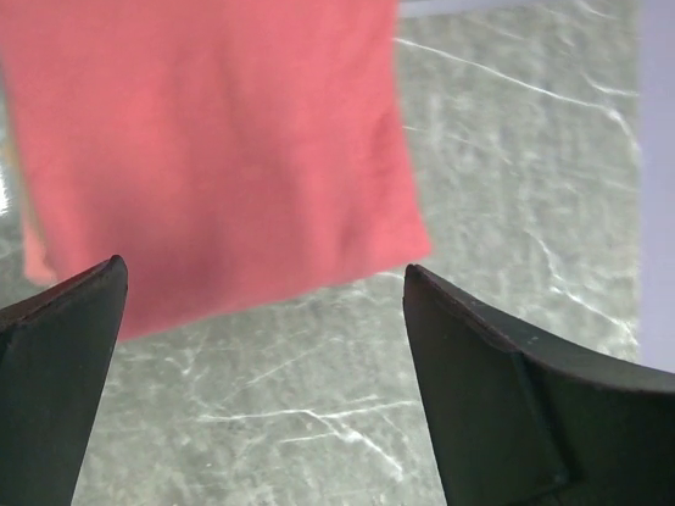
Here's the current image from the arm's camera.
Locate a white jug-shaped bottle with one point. Not in view
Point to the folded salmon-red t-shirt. (201, 105)
